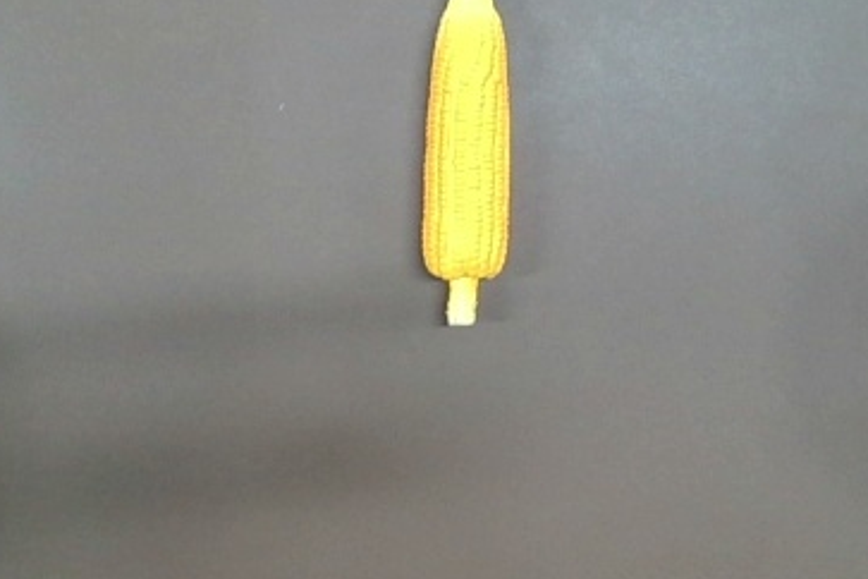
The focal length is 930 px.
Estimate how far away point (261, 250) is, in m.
0.584
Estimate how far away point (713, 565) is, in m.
0.609
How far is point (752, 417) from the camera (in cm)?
58.9
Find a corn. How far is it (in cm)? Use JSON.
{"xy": [465, 216], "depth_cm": 53.4}
